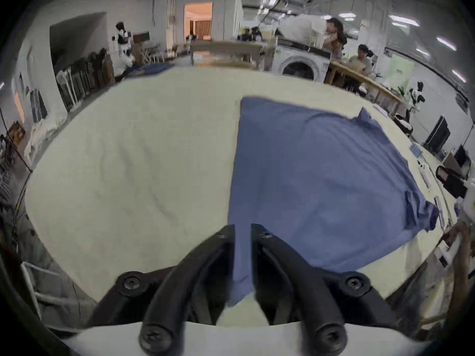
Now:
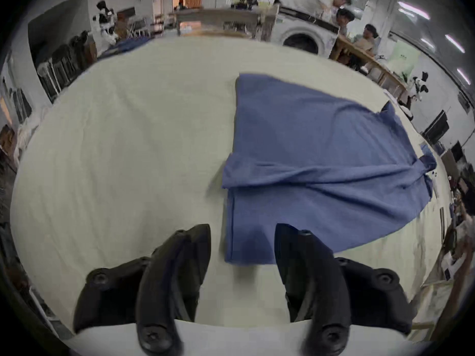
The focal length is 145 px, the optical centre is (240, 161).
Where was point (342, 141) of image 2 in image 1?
[313, 133]
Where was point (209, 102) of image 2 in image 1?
[225, 111]
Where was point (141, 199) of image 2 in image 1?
[184, 153]
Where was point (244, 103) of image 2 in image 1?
[246, 111]
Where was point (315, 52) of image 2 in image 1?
[311, 78]
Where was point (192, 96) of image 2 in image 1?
[214, 107]
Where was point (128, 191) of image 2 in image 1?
[176, 149]
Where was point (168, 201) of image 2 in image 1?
[201, 153]
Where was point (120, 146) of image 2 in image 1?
[168, 129]
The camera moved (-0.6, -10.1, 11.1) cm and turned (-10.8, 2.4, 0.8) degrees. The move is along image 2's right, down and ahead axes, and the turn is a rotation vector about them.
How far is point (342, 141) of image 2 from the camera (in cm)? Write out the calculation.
Same point in image 1: (313, 133)
Lens distortion: too large to triangulate
Depth by eye ≈ 20.7 cm
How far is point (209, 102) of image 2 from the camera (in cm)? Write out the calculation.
Same point in image 1: (225, 111)
Lens distortion: small
With the camera's turn undone = (225, 111) rotated by (10.8, -2.4, -0.8) degrees = (216, 78)
Parallax in y = 78 - 102 = -24 px
Pixels from centre = 78 - 161 = -83 px
Depth = (focal length × move down - pixels from centre × move ahead) / parallax = (145 × (-10.1) - (-83) × 11.1) / (-24) = (-1464.5 - (-921.3)) / (-24) = -543.2 / (-24) = 22.6 cm
